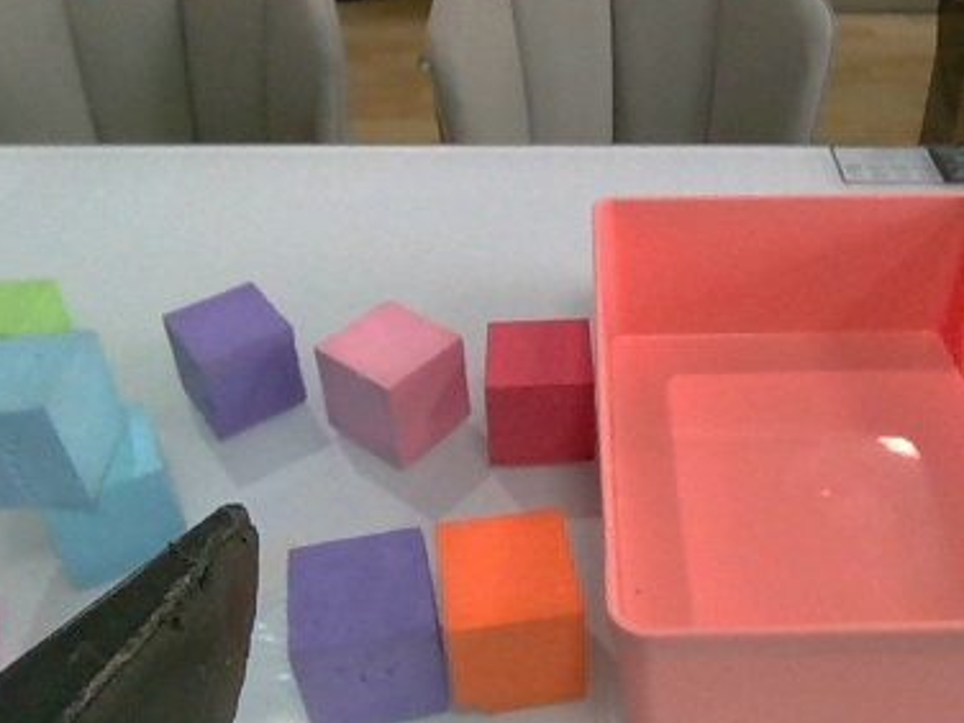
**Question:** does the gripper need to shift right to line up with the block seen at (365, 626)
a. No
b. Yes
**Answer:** a

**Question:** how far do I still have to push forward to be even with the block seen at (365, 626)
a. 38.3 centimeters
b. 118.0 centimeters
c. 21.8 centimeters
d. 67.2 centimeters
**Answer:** c

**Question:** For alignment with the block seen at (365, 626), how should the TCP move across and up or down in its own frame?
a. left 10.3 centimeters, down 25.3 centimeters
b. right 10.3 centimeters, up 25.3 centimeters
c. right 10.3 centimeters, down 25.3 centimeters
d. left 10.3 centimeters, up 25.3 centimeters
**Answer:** a

